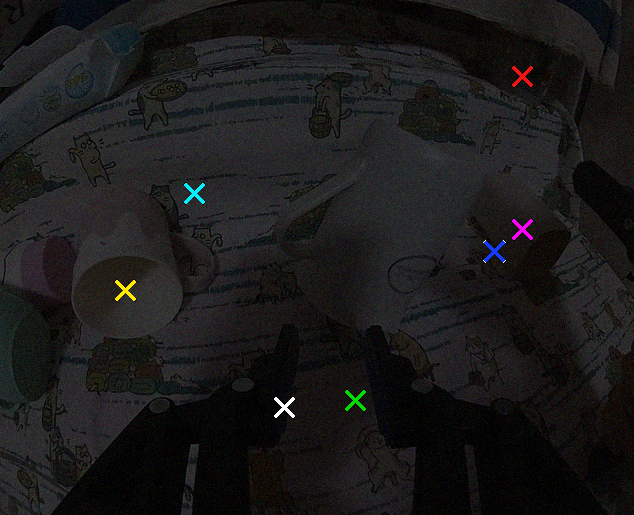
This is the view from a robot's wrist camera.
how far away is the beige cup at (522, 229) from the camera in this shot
Approximately 207 mm
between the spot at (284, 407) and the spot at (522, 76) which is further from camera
The spot at (522, 76)
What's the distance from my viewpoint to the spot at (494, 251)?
Approximately 260 mm
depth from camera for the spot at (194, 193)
Approximately 220 mm
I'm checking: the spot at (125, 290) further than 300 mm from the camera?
No
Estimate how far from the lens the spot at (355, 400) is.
Approximately 157 mm
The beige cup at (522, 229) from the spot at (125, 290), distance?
Approximately 353 mm
